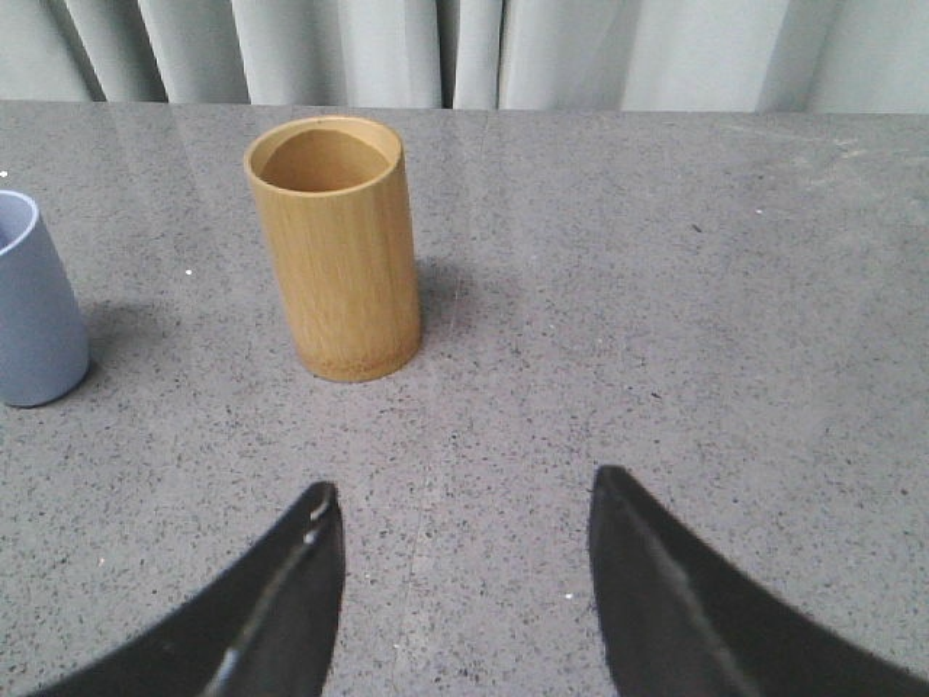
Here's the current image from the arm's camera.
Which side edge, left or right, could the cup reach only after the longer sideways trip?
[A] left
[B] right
[B] right
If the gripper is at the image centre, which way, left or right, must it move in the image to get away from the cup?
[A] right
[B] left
[A] right
